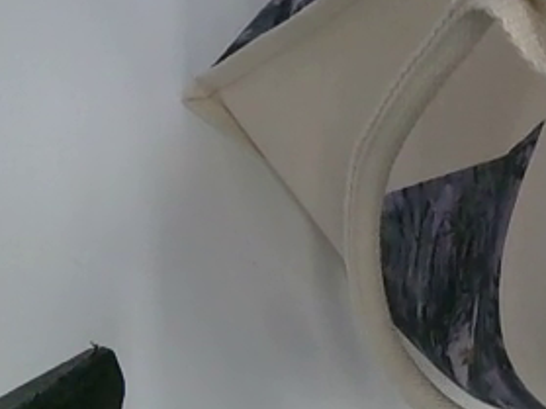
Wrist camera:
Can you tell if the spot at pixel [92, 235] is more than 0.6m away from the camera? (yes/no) no
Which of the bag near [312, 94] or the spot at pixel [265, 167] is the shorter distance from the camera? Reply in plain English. In the depth comparison of the bag near [312, 94] and the spot at pixel [265, 167], the closer one is the bag near [312, 94].
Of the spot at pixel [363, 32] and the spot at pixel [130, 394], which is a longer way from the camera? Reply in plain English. Comparing the spot at pixel [363, 32] with the spot at pixel [130, 394], the object at greater depth is the spot at pixel [130, 394].
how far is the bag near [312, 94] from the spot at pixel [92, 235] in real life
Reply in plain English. Straight-line distance, the spot at pixel [92, 235] to the bag near [312, 94]: 0.132m.
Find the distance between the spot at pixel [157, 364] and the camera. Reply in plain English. Measured from the camera, the spot at pixel [157, 364] is 0.378m away.
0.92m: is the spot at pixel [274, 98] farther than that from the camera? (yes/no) no
